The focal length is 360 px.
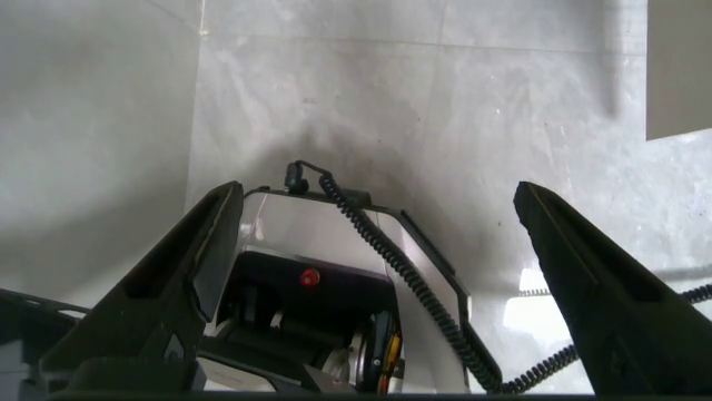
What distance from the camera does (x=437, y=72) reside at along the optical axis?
25.30 inches

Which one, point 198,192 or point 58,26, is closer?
point 58,26

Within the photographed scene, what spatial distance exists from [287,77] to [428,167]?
34.4cm

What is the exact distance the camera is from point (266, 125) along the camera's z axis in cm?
77.2

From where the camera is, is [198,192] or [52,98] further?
[198,192]

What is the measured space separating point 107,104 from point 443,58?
61.4 cm

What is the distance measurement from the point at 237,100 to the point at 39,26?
335 millimetres

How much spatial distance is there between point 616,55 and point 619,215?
0.250 metres

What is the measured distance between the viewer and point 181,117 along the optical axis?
829mm

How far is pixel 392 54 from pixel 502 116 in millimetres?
227

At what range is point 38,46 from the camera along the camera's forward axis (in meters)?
0.554

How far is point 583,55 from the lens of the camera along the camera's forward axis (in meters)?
0.568

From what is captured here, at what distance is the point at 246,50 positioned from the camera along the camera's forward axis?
2.570 ft

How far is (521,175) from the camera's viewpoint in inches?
24.29

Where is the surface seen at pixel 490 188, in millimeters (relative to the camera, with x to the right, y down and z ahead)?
(236, -17, 631)

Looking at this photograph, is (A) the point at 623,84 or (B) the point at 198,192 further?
(B) the point at 198,192

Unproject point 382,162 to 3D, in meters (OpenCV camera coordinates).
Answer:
(0.053, -0.069, 0.687)

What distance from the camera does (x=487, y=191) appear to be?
63.2 cm

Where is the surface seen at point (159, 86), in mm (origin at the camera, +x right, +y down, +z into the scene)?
(-405, -234, 759)

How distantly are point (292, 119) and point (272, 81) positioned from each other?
95 mm

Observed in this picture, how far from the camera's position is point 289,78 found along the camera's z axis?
2.449ft
